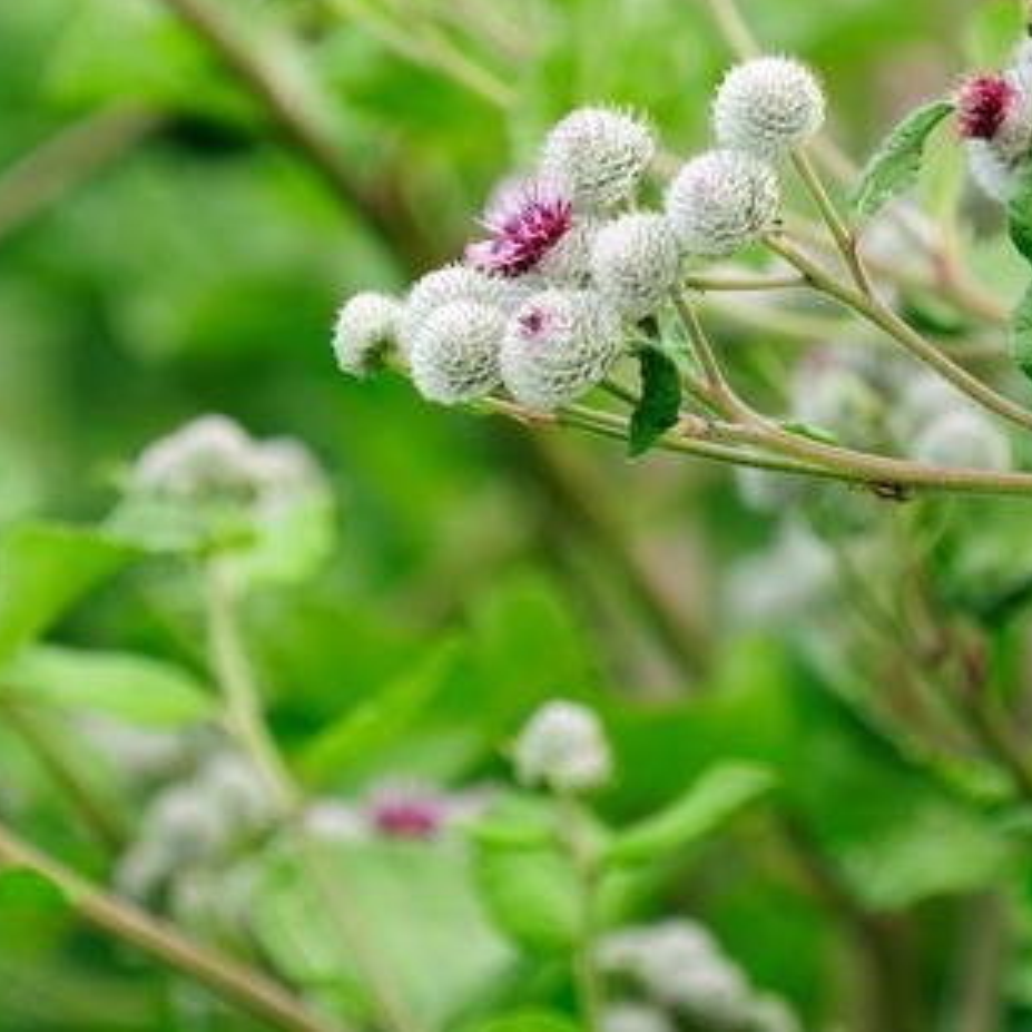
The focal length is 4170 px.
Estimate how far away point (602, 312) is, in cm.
70.2
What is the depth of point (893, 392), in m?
0.921
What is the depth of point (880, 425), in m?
0.905
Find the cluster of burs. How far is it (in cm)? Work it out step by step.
Position in the image: (586, 248)
Endpoints: (352, 372), (819, 91)
Apparent size = √((819 − 352)² + (372 − 91)²) = 545 px
Physical size ≈ 9.3 cm
Distance = focal length × physical size ÷ apparent size = 4170 × 9.3 ÷ 545 = 71.2 cm
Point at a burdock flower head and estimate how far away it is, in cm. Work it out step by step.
Position in the image: (1003, 121)
Endpoints: (986, 192), (1026, 45)
Apparent size = √((1026 − 986)² + (192 − 45)²) = 152 px
Physical size ≈ 2.7 cm
Distance = focal length × physical size ÷ apparent size = 4170 × 2.7 ÷ 152 = 74.1 cm
